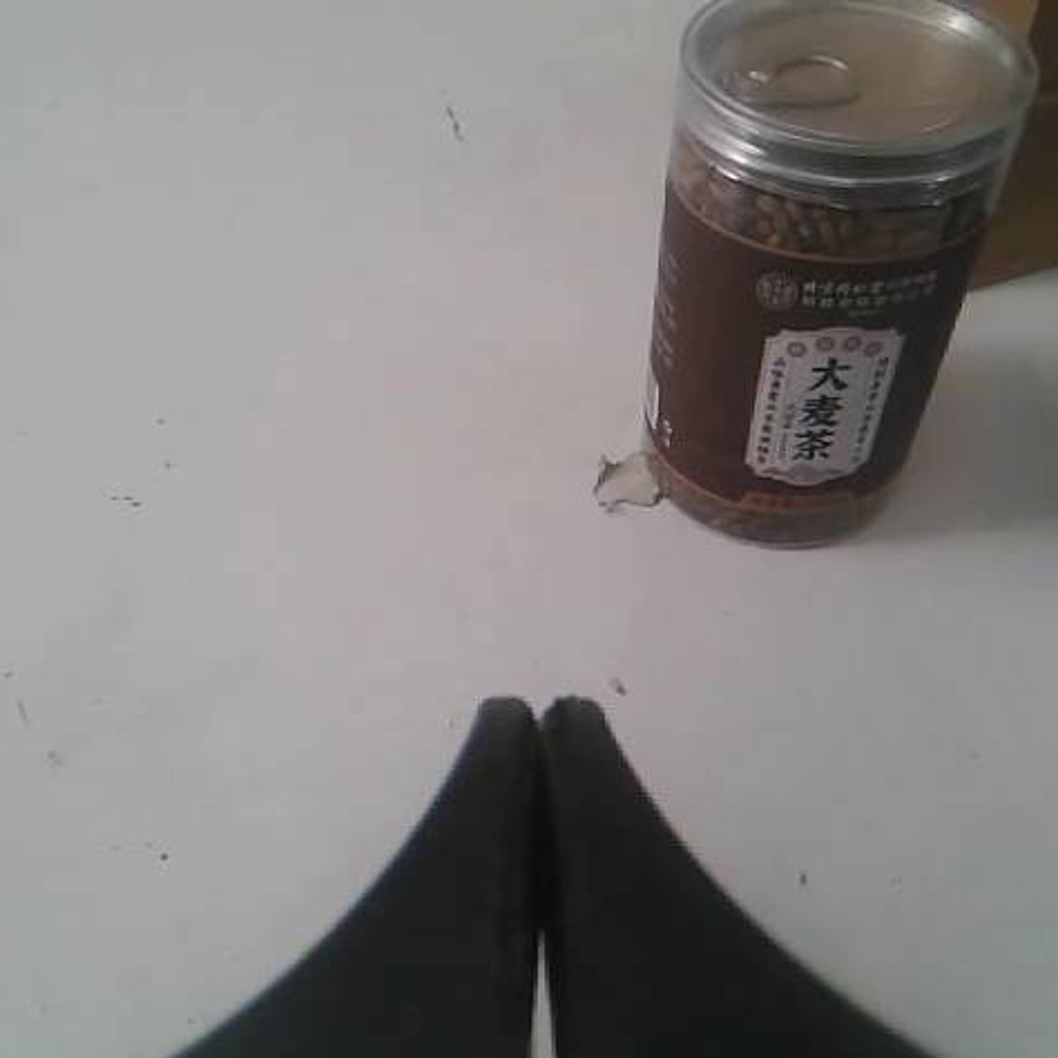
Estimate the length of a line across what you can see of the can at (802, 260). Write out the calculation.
True size: about 6.9 cm
Edge pixels: (660, 234), (965, 291)
Size in the image = sqrt((965 - 660)^2 + (291 - 234)^2) = 310 px
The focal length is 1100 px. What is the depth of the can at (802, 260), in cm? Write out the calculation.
Depth = focal length * true size / size in the image = 1100 * 6.9 / 310 = 24.5 cm
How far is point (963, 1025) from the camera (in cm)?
21.4
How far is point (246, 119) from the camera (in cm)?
46.6
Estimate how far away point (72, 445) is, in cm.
33.0
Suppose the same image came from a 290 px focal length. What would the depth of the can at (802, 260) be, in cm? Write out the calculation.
Depth = focal length * true size / size in the image = 290 * 6.9 / 310 = 6.5 cm
